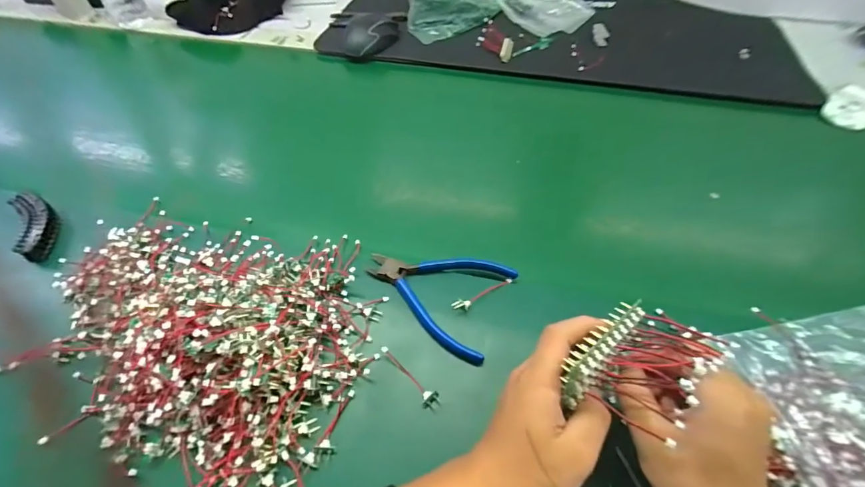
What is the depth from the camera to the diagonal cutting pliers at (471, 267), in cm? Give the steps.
Edges: (372, 254), (481, 365)
Physical size parallel to the image plane ~ 14.9 cm
Apparent size = sqrt((481 - 372)**2 + (365 - 254)**2) = 156 px
Focal length ~ 410 px
Depth = focal length * physical size / apparent size = 410 * 14.9 / 156 = 39.2 cm
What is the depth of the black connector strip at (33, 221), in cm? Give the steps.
Edges: (33, 193), (34, 263)
Physical size parallel to the image plane ~ 7.5 cm
Apparent size = sqrt((34 - 33)**2 + (263 - 193)**2) = 70 px
Depth = focal length * physical size / apparent size = 410 * 7.5 / 70 = 43.9 cm
